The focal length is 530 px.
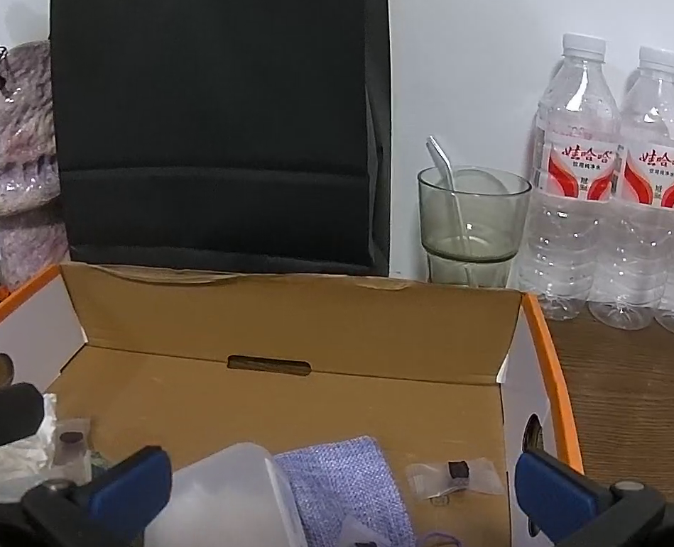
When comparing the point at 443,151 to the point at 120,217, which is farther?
the point at 443,151

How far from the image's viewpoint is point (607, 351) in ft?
1.197

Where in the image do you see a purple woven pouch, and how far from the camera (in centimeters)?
(344, 497), 23.9 centimeters

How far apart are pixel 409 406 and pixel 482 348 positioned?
5.8 centimetres

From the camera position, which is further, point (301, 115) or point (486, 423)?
point (301, 115)

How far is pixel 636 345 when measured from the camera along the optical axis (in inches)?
14.53

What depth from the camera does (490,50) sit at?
37.9 cm

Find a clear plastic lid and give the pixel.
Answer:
[223, 511]

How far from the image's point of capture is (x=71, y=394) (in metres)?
0.325

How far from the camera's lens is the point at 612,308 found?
40.2 centimetres

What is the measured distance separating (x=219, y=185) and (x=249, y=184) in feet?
0.078

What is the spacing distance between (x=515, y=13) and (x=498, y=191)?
14.9 cm

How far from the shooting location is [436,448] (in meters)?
0.279

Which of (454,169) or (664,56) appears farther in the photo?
(454,169)

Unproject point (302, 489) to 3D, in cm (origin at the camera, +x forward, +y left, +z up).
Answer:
(24.3, 1.7, -10.5)

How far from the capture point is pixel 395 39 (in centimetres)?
39.3

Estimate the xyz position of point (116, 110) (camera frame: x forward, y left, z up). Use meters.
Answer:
(0.351, 0.160, 0.123)

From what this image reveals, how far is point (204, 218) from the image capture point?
14.58 inches

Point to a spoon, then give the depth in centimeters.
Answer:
(442, 159), 42.5 centimeters

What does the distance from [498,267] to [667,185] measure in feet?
0.483
